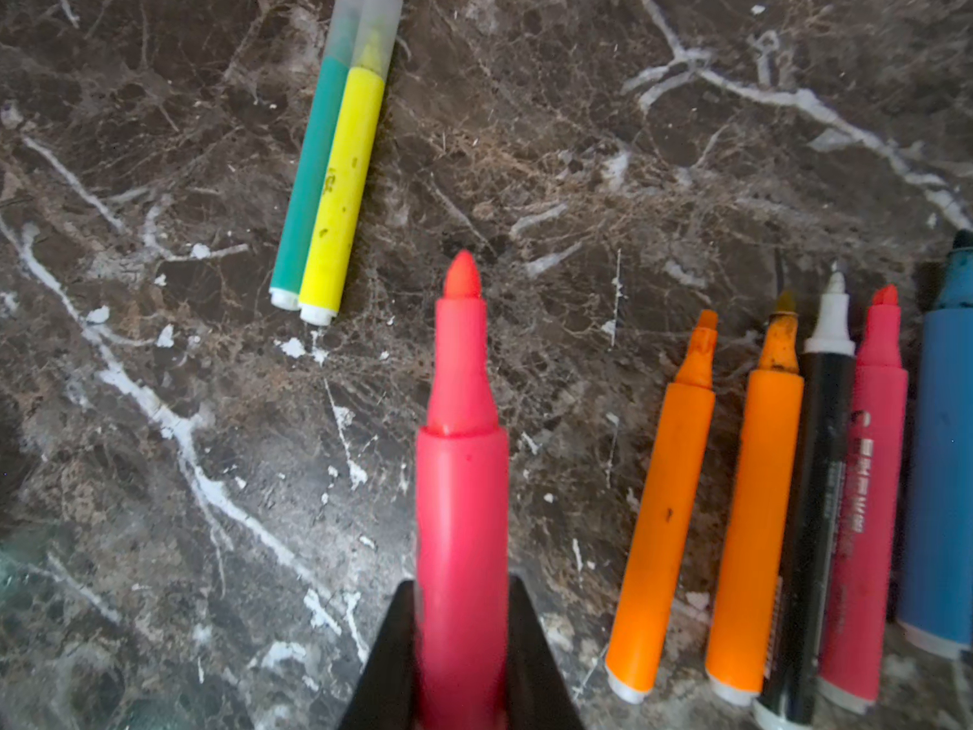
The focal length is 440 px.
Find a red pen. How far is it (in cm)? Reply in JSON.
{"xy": [464, 443], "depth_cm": 6.5}
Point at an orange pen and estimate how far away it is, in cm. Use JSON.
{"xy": [649, 586], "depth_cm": 14.2}
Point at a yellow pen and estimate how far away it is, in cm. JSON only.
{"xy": [382, 0], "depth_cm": 18.1}
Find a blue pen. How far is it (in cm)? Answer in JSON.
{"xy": [959, 324], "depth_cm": 13.5}
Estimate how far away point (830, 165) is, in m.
0.157
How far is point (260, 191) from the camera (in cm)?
19.6
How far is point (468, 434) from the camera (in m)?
0.066
